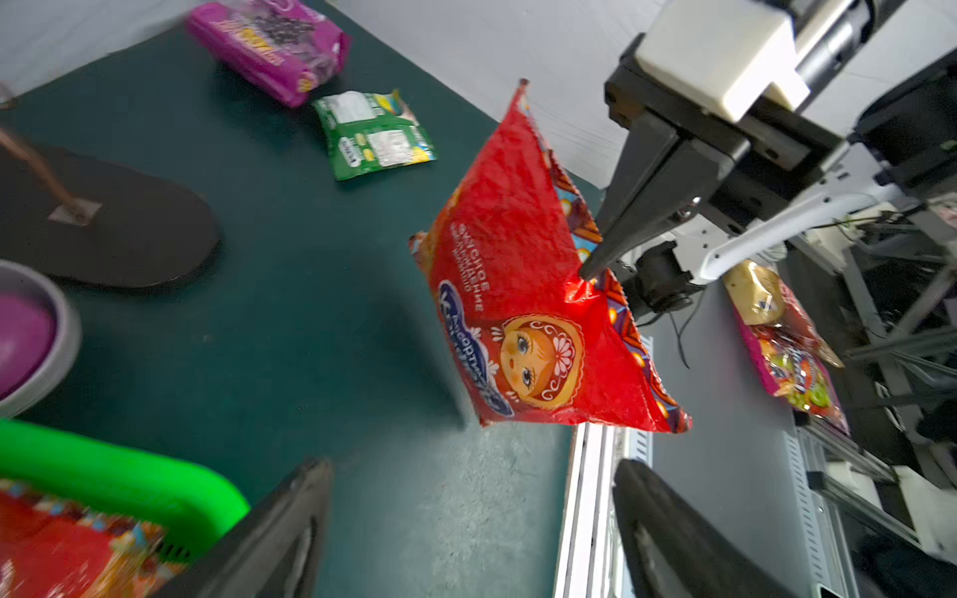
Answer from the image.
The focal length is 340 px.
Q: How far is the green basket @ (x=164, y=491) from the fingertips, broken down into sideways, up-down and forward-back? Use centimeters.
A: Go 19.0 cm left, 10.9 cm down and 6.9 cm forward.
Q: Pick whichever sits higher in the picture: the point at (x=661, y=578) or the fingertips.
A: The fingertips are higher in the picture.
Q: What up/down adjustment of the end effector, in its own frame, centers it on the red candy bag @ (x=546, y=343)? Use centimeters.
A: For the arm to point straight at the red candy bag @ (x=546, y=343), its up/down shift in the tool frame is 4.9 cm down.
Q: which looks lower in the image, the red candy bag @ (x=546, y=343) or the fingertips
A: The fingertips are lower in the image.
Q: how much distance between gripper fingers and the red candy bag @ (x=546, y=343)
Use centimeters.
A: I estimate 15.0 cm.
